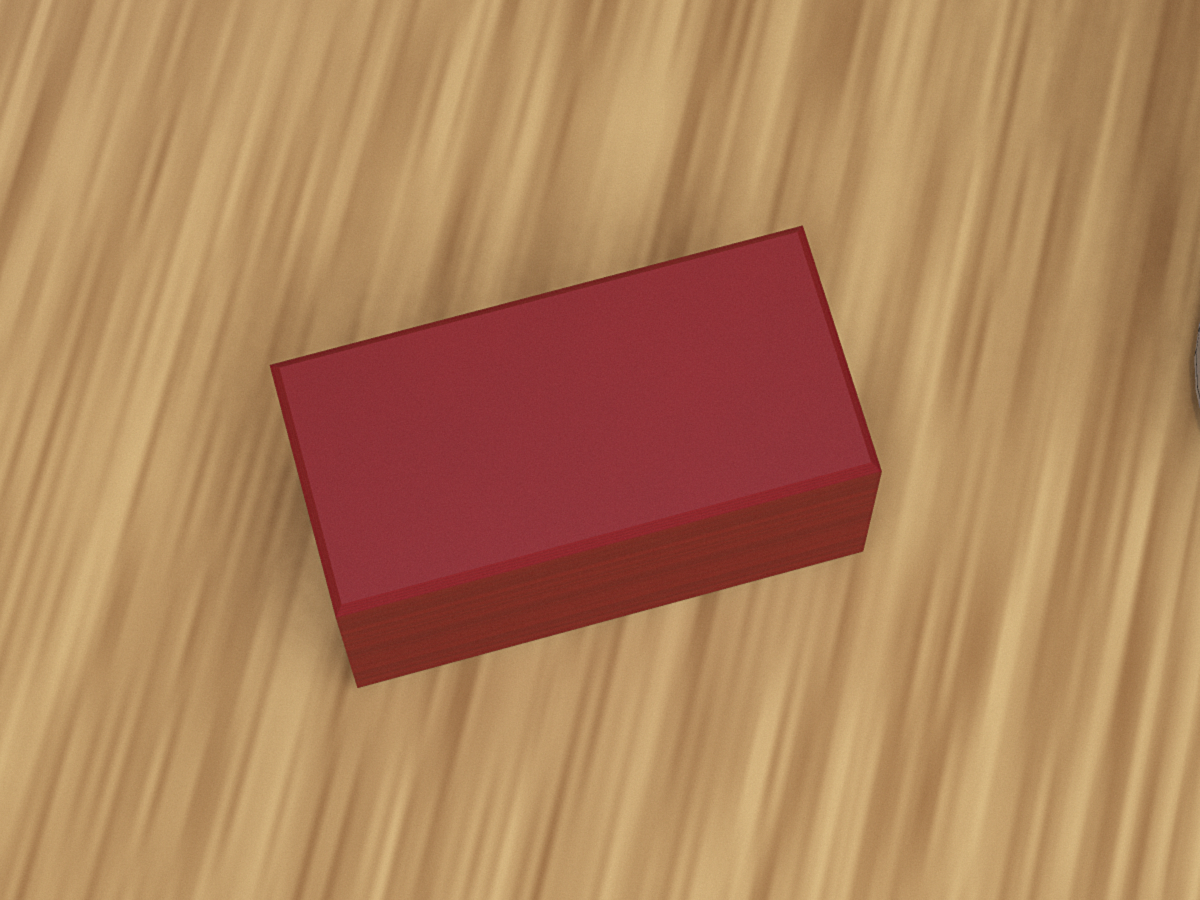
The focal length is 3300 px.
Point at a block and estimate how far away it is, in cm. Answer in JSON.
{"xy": [580, 455], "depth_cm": 46.1}
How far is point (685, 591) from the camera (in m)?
0.492
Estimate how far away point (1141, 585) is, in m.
0.497
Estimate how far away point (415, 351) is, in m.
0.466
